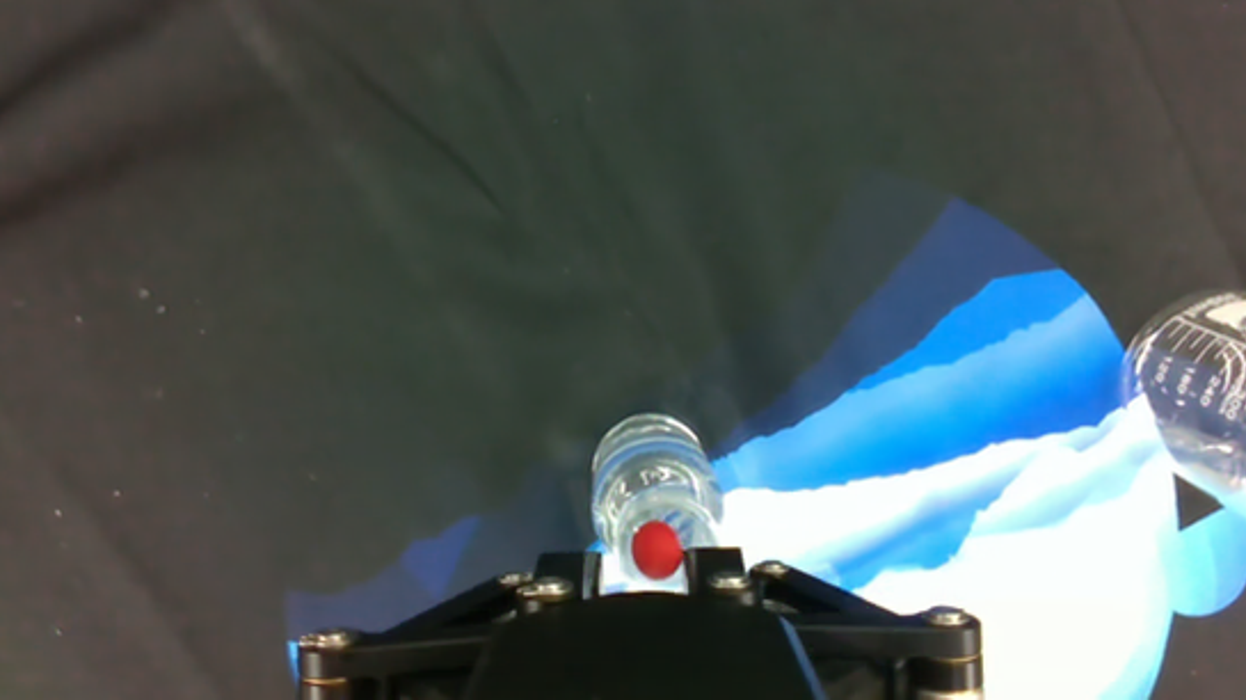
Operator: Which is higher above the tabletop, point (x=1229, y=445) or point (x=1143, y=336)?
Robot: point (x=1229, y=445)
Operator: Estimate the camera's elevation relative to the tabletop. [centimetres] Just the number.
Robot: 38.7
